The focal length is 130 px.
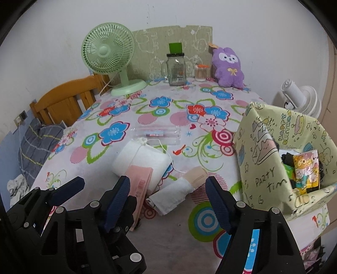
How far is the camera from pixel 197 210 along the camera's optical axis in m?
0.155

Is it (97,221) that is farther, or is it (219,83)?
(219,83)

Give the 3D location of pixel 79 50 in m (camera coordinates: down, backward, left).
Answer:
(-0.535, -0.460, 0.505)

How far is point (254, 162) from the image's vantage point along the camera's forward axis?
0.421ft

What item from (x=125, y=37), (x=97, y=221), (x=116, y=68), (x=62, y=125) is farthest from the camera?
(x=62, y=125)

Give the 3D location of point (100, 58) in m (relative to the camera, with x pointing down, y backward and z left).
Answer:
(-0.304, -0.338, 0.235)

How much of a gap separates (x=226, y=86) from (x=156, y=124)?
364mm

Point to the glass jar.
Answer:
(176, 70)

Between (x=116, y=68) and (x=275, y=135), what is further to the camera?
(x=116, y=68)

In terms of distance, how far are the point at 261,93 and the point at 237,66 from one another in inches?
11.81

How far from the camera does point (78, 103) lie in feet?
2.298

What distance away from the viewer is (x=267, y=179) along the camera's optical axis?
9.2cm

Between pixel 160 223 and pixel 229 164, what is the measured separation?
0.480ft

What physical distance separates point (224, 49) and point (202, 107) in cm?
39.6

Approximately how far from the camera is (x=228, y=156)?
8.48 inches

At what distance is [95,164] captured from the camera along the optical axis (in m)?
0.233

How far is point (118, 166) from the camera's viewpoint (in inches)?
7.93

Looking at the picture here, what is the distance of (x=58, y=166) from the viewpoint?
235 mm
